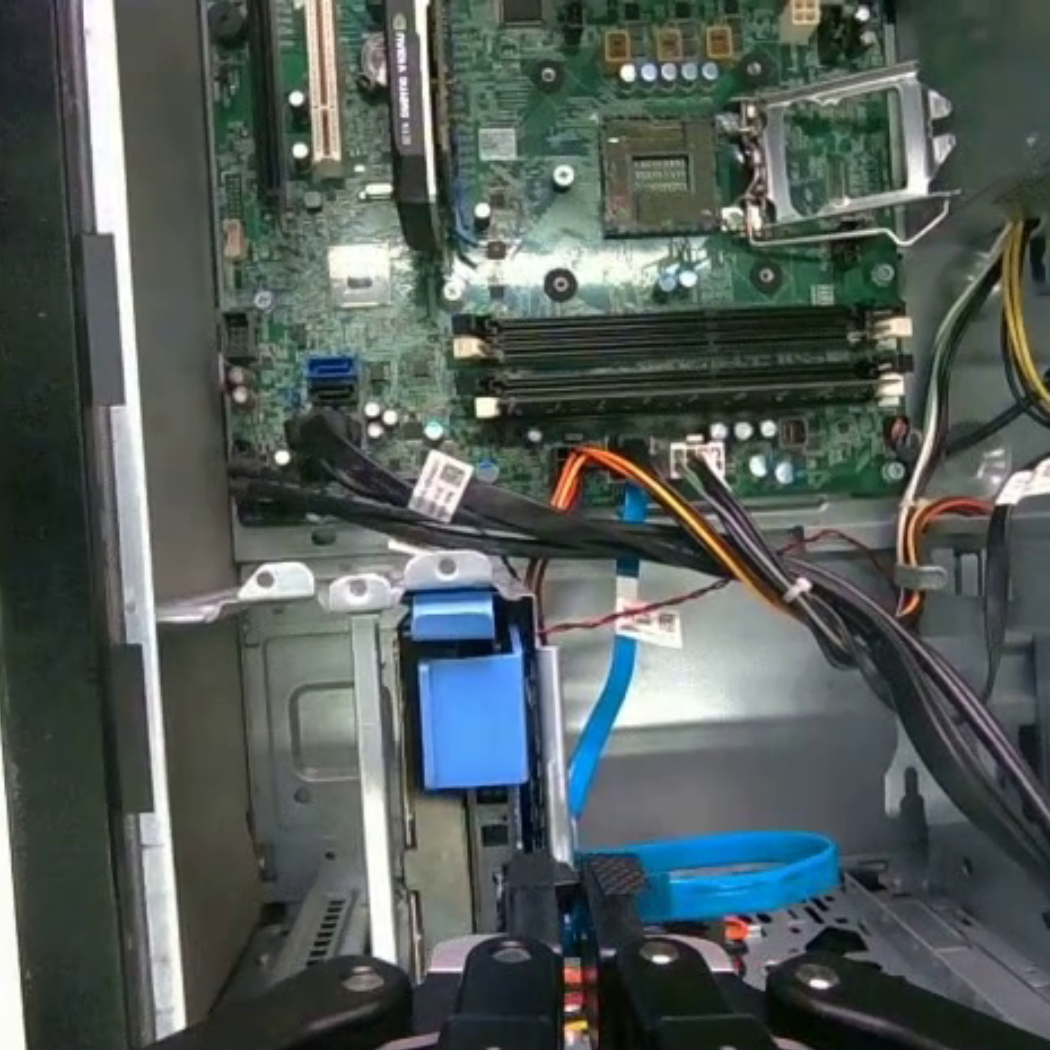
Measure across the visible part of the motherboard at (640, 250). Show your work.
True size: about 24.3 cm
Opposite edges: (217, 250), (897, 250)
Size in pixels = 897 - 217 = 680 px
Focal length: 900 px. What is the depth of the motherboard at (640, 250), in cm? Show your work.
Depth = focal length * true size / size in pixels = 900 * 24.3 / 680 = 32.2 cm
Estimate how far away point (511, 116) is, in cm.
31.8
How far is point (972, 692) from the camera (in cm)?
25.2
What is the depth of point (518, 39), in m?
0.318
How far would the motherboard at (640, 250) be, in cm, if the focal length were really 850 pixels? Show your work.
Depth = focal length * true size / size in pixels = 850 * 24.3 / 680 = 30.4 cm
